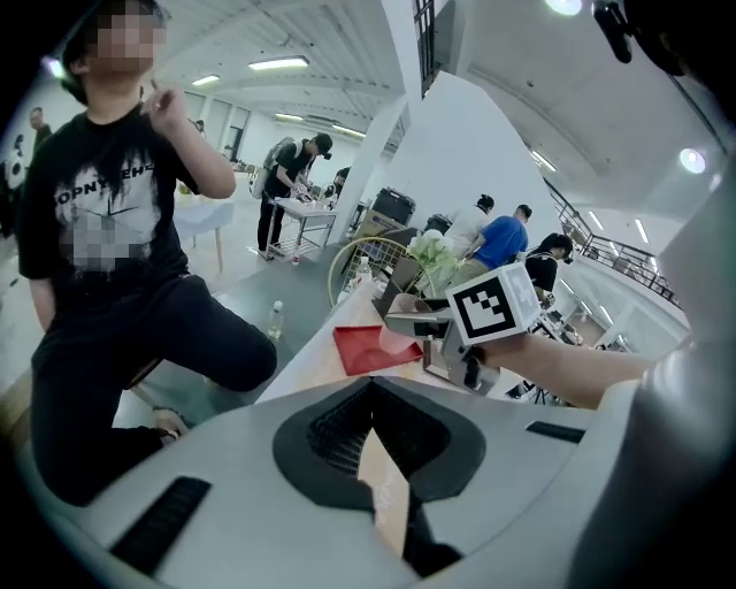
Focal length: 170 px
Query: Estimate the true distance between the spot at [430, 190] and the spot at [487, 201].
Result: Approximately 1.03 m.
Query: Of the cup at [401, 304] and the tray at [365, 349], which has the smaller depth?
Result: The cup.
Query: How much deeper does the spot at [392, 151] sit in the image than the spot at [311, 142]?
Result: Approximately 1.96 m.
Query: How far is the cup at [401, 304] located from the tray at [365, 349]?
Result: Approximately 0.13 m.
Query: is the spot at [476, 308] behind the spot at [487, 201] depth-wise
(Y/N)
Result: N.
